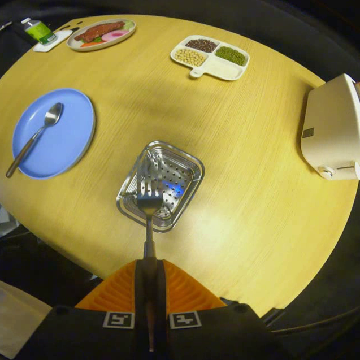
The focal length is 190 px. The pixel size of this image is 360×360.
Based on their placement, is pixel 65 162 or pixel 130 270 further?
pixel 65 162

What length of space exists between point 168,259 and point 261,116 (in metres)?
0.342

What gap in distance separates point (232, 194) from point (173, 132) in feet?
0.498

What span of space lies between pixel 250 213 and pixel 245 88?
0.920 ft

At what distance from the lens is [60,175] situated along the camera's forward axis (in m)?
0.285

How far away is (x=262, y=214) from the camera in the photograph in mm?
298

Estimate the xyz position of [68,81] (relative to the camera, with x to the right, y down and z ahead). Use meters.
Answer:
(-0.238, -0.266, 0.307)

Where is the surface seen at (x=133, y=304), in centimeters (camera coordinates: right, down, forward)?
(-2.1, 7.3, 7.3)

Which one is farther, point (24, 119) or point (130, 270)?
point (24, 119)

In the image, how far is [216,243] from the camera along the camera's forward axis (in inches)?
11.34

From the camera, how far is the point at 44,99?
27.3 cm

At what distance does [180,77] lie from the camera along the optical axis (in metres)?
0.316

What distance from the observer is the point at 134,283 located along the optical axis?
94mm

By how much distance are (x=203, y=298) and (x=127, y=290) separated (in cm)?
4.5

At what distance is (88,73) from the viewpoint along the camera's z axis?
31.1 centimetres

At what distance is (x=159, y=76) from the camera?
1.035 ft

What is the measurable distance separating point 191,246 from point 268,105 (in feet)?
1.121

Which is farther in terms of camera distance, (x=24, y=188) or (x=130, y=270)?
(x=24, y=188)

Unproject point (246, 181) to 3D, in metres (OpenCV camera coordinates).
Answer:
(0.113, 0.001, 0.302)

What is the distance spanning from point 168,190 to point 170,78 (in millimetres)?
251

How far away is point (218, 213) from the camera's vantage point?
293 mm
